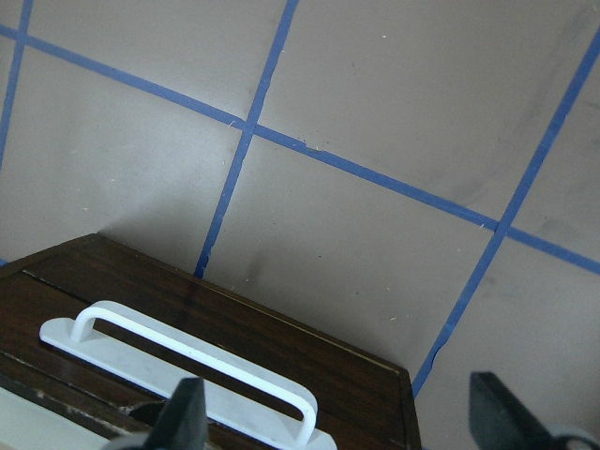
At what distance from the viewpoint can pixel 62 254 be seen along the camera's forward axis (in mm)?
379

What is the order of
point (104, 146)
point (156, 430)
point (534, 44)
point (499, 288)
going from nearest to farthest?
point (156, 430), point (534, 44), point (499, 288), point (104, 146)

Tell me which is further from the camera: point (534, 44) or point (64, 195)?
point (64, 195)

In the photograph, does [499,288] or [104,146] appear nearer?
[499,288]

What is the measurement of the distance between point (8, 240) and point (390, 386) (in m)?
0.421

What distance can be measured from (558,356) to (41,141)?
1.767 feet

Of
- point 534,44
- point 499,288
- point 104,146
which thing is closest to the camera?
point 534,44

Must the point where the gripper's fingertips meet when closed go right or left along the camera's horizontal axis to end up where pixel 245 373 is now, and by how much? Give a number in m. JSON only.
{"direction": "left", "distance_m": 0.047}

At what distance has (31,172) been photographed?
17.50 inches

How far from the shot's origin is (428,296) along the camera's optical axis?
0.406 meters

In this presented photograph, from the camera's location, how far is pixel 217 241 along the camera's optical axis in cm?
42.8

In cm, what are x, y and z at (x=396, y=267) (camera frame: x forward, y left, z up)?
(40.5, -8.8, -3.8)

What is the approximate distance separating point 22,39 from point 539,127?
0.477m

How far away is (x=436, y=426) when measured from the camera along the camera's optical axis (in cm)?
43.4

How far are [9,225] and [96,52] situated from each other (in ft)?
0.683

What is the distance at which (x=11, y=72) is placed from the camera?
424 millimetres

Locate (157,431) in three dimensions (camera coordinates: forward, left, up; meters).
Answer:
(0.112, 0.037, -0.053)

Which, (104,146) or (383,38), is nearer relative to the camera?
(383,38)

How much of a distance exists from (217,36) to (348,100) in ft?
0.425

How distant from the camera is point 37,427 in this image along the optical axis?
0.226 metres

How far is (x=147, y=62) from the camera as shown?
0.400m

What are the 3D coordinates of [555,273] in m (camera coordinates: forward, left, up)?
(0.384, -0.224, -0.041)

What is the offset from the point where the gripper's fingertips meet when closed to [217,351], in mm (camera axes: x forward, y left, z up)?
(116, 65, -21)

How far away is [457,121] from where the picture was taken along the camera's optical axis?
36.8 centimetres

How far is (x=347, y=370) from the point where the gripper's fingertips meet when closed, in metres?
0.231

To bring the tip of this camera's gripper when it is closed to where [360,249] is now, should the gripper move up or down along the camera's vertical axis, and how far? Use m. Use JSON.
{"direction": "up", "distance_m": 0.036}

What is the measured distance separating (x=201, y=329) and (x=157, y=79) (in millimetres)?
231
